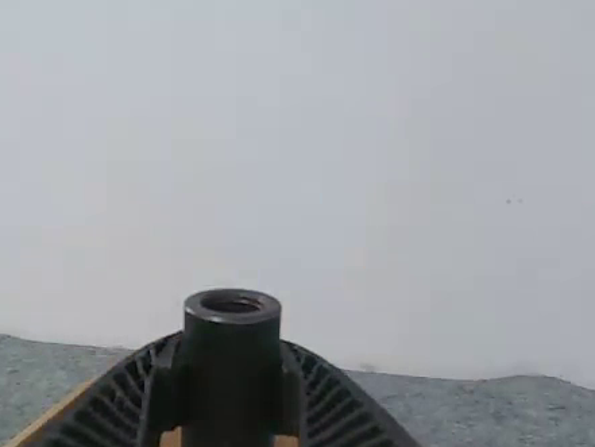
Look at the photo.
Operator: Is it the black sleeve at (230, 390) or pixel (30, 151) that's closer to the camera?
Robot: the black sleeve at (230, 390)
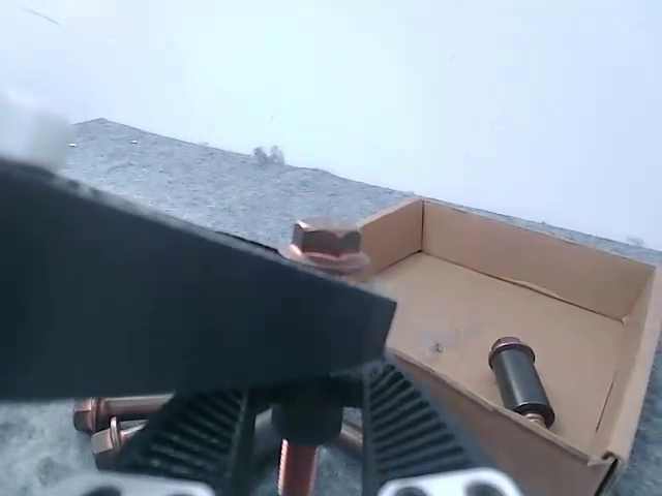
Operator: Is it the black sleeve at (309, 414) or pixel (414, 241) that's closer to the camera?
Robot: the black sleeve at (309, 414)
